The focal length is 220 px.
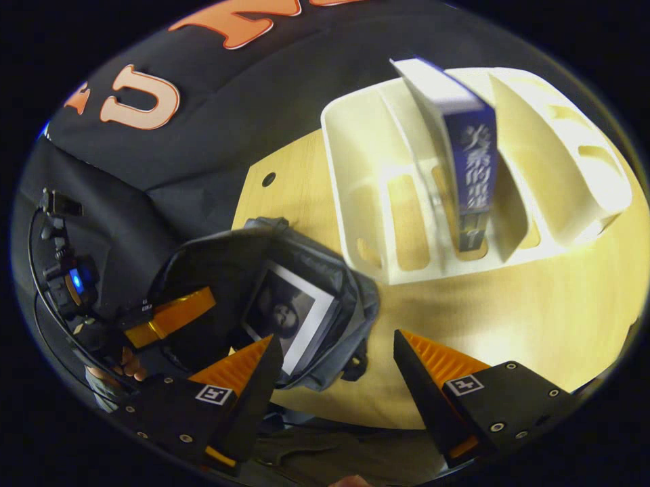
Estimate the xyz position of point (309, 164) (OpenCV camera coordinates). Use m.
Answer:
(-0.041, -0.228, 0.520)

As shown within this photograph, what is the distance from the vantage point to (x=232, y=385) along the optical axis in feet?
0.25

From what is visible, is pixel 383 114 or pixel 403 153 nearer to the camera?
pixel 383 114

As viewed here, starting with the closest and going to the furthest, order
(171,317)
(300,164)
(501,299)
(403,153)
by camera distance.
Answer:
(171,317) → (501,299) → (403,153) → (300,164)

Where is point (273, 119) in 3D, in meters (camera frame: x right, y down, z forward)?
(-0.140, -0.387, 0.493)

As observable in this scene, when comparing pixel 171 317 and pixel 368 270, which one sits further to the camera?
pixel 368 270

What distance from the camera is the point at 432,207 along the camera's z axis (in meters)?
0.29

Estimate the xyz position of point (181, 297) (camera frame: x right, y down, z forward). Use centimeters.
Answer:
(-14.7, 6.2, 18.1)

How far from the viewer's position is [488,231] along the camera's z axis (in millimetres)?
228

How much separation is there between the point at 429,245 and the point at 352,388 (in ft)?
0.89

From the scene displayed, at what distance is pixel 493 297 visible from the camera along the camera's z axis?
0.20 m

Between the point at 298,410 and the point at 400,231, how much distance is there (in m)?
0.42

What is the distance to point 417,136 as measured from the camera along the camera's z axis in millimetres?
275

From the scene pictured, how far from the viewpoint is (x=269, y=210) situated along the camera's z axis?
53.9cm

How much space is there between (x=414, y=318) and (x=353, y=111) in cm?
32.6

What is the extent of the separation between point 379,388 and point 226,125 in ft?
2.47

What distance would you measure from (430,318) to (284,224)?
1.134 ft

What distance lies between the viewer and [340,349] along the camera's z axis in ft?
0.90

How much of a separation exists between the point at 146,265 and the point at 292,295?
33.68 inches

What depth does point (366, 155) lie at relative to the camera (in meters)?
0.31

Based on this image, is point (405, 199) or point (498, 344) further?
point (405, 199)

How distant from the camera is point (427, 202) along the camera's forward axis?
302 millimetres

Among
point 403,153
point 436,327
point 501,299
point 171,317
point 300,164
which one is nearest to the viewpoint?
point 171,317
